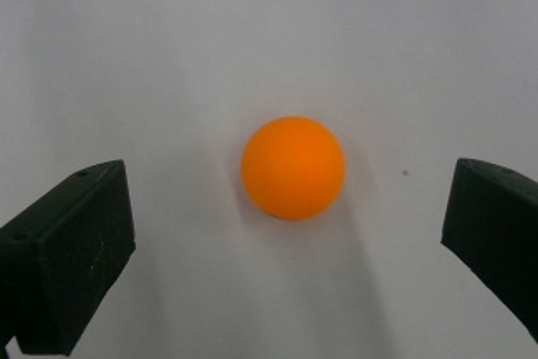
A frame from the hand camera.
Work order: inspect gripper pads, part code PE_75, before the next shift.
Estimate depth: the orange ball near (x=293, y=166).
4.9 inches.

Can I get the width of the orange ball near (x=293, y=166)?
1.5 inches.

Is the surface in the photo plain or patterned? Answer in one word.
Plain

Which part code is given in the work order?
The part code is PE_75.

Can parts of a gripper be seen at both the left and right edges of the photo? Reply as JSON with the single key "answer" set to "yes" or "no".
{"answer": "yes"}

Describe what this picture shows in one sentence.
A bright orange ball sits on a plain, pale surface between two dark gripper fingers.

